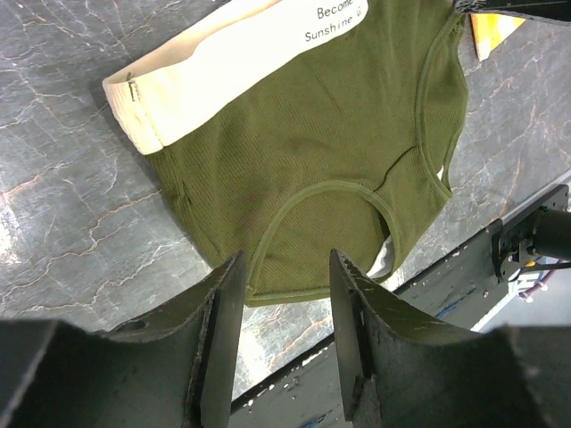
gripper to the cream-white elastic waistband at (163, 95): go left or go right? left
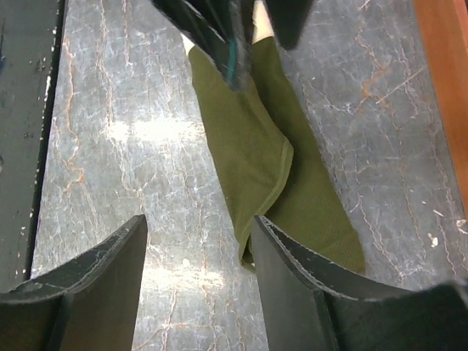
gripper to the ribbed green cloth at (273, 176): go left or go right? right
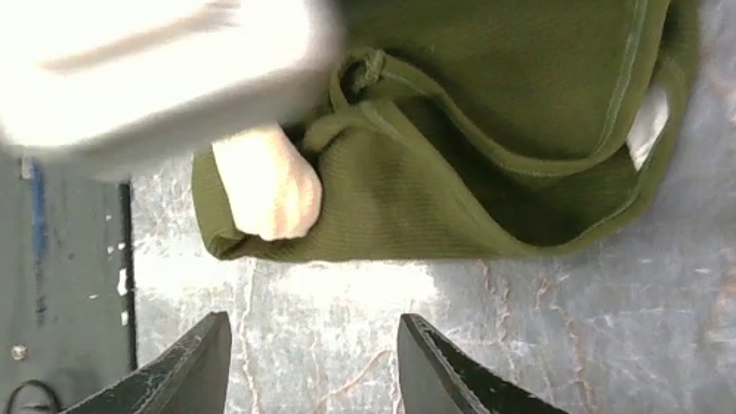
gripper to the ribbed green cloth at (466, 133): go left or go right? right
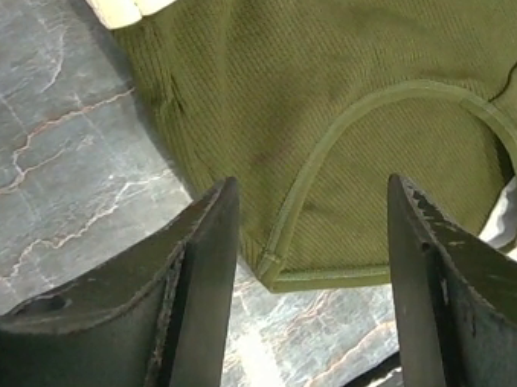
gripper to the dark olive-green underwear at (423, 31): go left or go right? right
